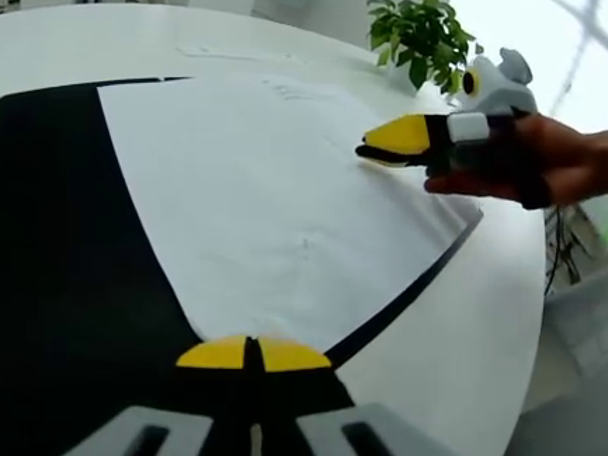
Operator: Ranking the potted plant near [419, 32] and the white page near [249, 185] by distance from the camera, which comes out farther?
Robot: The potted plant
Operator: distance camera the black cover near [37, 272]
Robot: 97 mm
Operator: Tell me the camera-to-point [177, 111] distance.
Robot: 231 mm
